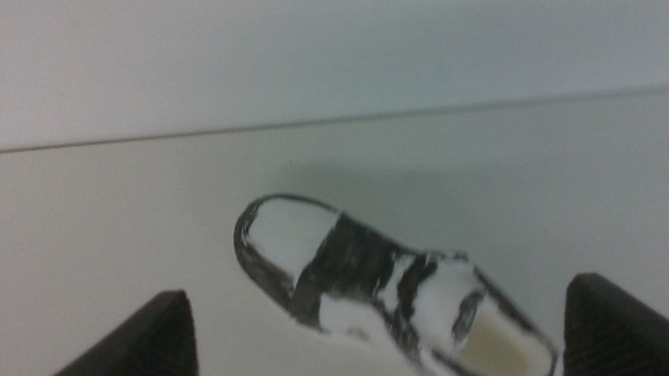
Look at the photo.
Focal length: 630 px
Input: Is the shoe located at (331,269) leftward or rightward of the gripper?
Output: Left, that's it.
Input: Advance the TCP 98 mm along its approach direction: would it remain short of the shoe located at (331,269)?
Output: Yes
